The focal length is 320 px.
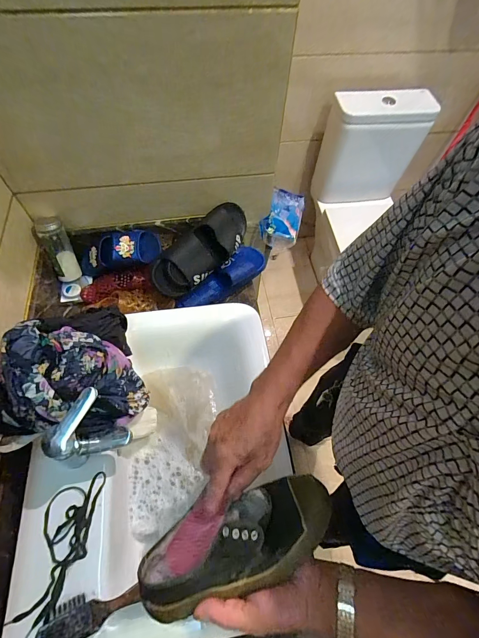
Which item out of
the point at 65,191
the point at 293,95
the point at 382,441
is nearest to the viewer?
the point at 382,441

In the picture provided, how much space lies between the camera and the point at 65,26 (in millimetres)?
485

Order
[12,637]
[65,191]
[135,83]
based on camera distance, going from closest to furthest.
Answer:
[12,637]
[135,83]
[65,191]

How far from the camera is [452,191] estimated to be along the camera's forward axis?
0.27 meters

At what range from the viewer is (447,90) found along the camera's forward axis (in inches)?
54.47

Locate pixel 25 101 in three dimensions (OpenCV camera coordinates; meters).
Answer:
(-0.383, -0.390, 0.571)

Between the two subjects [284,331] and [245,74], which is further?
[284,331]

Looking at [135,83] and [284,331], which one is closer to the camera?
[135,83]

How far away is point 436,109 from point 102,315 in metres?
1.45

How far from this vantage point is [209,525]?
417 mm

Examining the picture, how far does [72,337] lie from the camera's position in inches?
20.36

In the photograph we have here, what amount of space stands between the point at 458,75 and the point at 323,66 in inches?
26.17

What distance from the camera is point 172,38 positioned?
54.2cm

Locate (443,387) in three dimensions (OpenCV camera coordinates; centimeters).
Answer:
(16.2, 5.4, 25.2)

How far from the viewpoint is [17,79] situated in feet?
1.76

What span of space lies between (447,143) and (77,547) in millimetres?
2115

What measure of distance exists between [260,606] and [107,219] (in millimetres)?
818

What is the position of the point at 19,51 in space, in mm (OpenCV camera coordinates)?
(-343, -417, 496)

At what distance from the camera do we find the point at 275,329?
1589mm

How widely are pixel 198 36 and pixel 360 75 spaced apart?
3.258 feet

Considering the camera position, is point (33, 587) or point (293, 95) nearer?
point (33, 587)

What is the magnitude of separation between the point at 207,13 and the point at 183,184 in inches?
12.33

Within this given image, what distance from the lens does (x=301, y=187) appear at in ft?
5.42
